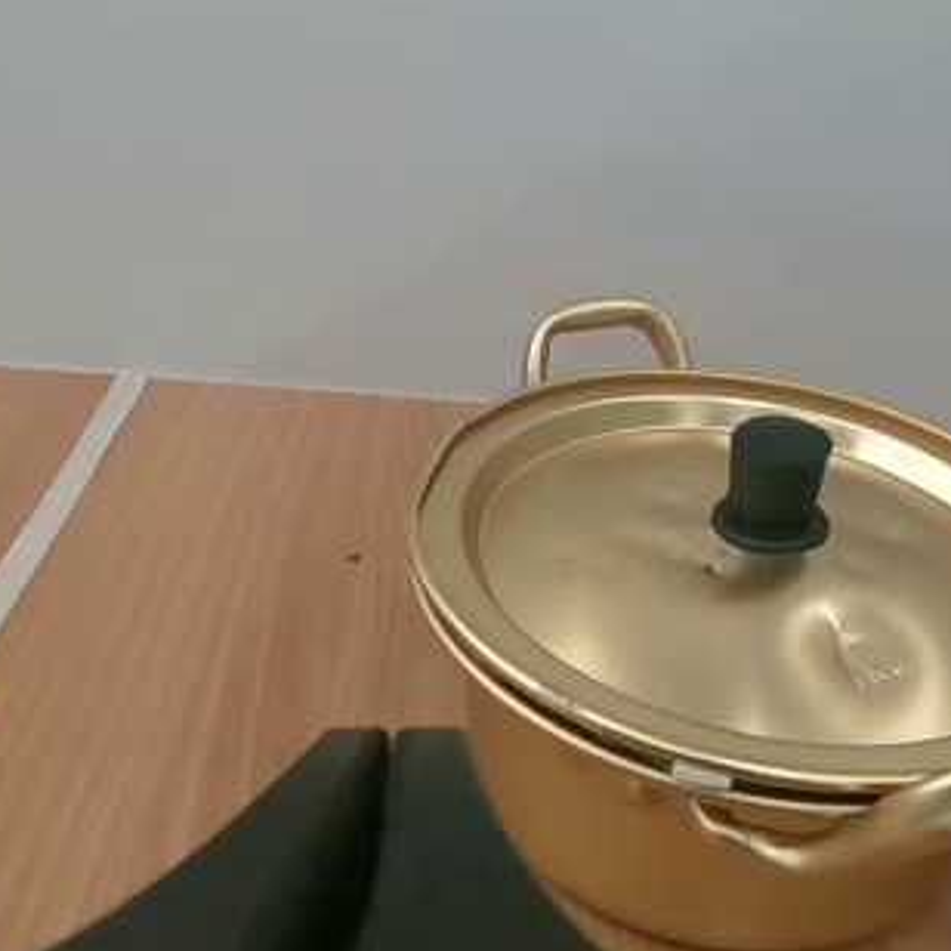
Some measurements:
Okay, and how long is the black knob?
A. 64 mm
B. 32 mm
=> B.
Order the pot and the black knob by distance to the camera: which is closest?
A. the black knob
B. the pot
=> B.
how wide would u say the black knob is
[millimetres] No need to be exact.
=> 20 mm
